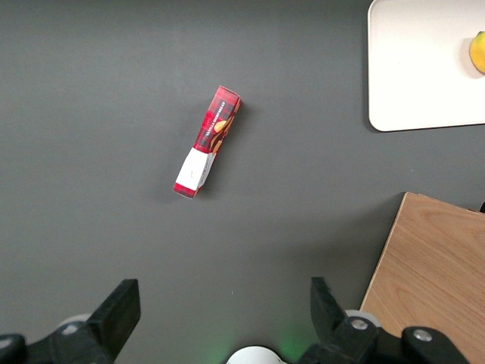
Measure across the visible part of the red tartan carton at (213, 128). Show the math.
Physical size: about 21.2 cm
Endpoints: (183, 195), (231, 91)
Apparent size = sqrt((231 - 183)^2 + (195 - 91)^2) = 115 px
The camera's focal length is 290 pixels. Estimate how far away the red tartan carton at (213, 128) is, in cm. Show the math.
Depth = focal length * physical size / apparent size = 290 * 21.2 / 115 = 53.5 cm
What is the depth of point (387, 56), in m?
0.60
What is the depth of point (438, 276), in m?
0.49
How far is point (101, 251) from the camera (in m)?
0.67
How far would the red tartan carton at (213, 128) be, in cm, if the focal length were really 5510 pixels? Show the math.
Depth = focal length * physical size / apparent size = 5510 * 21.2 / 115 = 1015.8 cm
